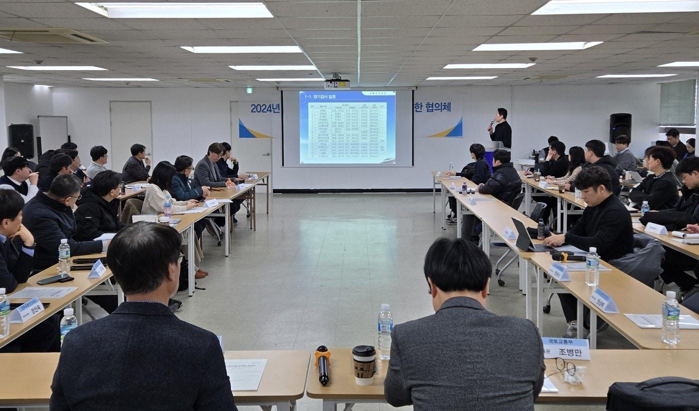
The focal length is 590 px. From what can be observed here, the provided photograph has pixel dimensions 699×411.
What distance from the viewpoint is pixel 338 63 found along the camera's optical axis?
28.6 feet

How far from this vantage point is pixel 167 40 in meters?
6.48

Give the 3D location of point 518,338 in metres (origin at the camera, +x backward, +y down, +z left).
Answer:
(-1.71, 0.39, -0.49)

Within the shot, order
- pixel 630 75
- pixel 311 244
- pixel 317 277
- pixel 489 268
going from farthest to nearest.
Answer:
pixel 630 75 > pixel 311 244 > pixel 317 277 > pixel 489 268

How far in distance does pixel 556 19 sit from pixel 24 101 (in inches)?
491

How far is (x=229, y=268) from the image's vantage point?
23.2ft

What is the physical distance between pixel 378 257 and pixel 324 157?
23.9ft

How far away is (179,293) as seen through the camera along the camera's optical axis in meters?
6.03

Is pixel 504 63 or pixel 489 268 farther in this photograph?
pixel 504 63

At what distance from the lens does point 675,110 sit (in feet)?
46.8

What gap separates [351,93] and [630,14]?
9.20 meters

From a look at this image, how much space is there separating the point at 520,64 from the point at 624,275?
6.39m

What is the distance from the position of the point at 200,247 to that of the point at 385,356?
5.12m

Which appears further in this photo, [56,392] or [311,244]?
[311,244]

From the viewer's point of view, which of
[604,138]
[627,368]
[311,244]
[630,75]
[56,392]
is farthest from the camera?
[604,138]

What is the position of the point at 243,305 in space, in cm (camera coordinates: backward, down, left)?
(-558, 95, 101)

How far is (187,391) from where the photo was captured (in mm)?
1549

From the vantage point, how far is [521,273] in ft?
19.4

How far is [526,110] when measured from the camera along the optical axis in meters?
14.4

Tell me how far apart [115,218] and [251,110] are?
9.63 metres

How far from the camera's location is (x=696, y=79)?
13.0 metres

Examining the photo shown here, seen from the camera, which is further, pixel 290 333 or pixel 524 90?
pixel 524 90

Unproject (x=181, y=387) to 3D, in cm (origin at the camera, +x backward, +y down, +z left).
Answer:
(-154, 48, 44)
